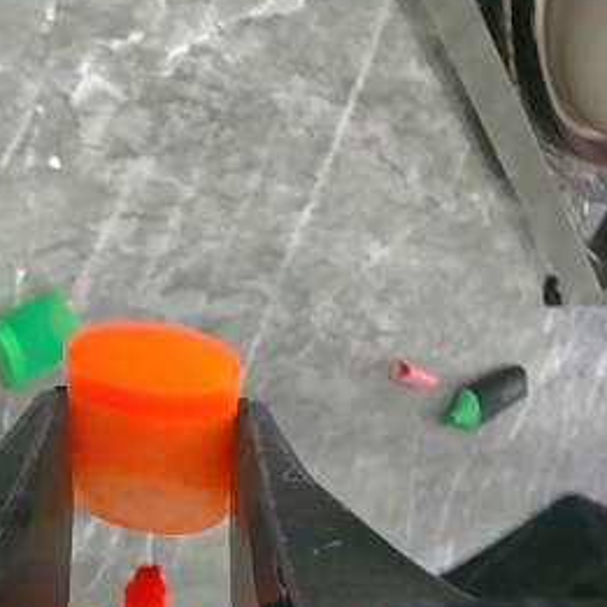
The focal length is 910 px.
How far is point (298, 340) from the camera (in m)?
0.457
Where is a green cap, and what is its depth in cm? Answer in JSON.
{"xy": [29, 340], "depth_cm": 33.0}
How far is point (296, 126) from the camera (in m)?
0.442
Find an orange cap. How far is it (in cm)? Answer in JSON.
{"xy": [152, 417], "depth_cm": 13.6}
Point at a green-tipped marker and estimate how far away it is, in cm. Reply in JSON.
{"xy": [482, 401], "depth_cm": 56.6}
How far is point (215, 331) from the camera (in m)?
0.415
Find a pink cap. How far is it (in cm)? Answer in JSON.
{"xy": [412, 370], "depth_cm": 52.1}
